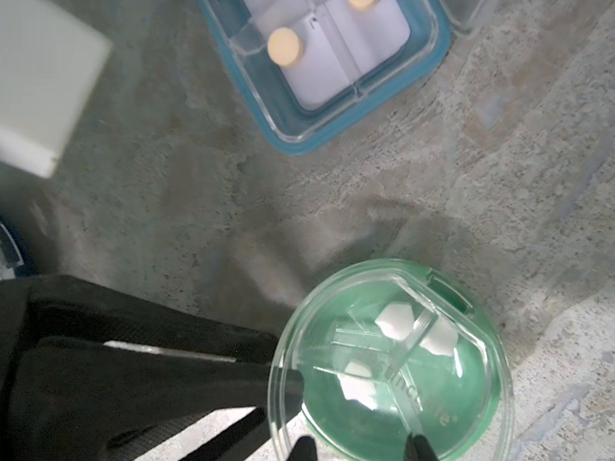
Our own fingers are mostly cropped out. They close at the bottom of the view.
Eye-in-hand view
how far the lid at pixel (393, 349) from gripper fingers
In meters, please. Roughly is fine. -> 0.05 meters
